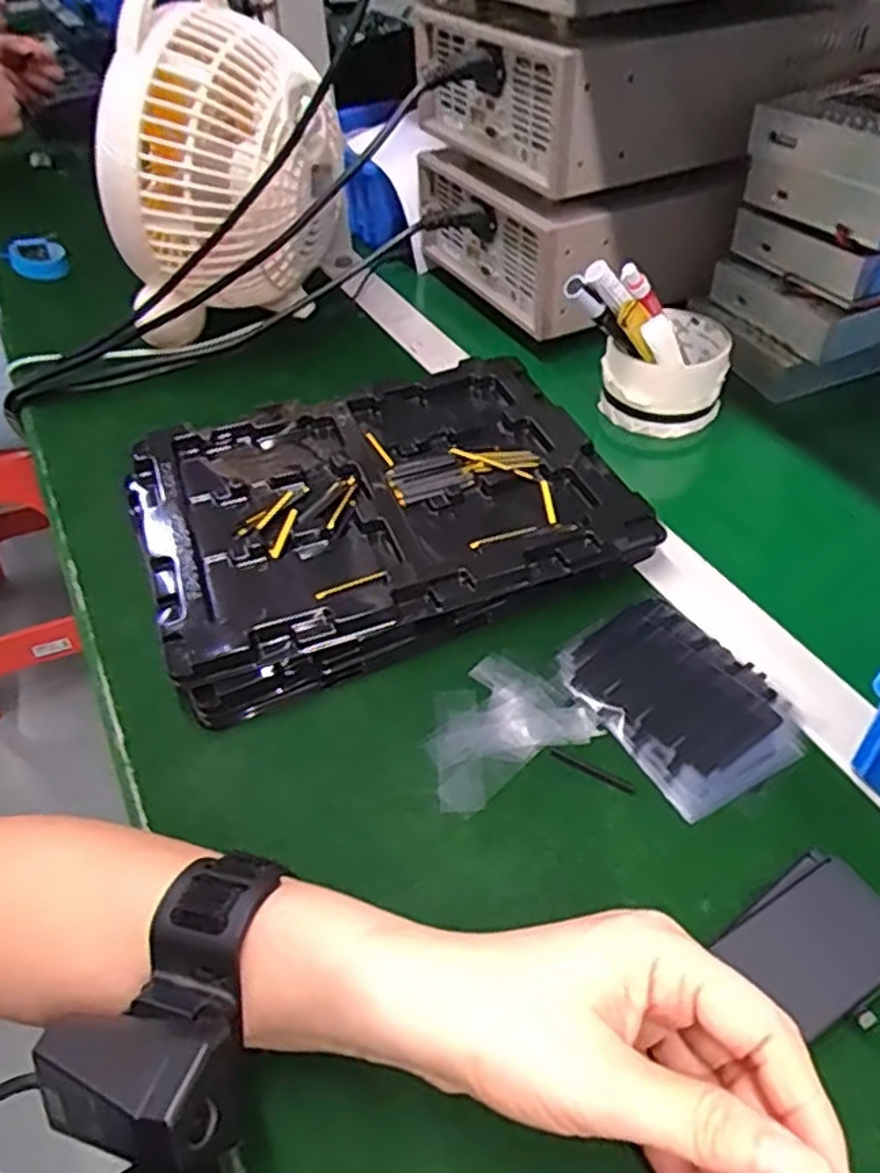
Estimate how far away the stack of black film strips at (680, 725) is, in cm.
39.1
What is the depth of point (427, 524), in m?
0.451
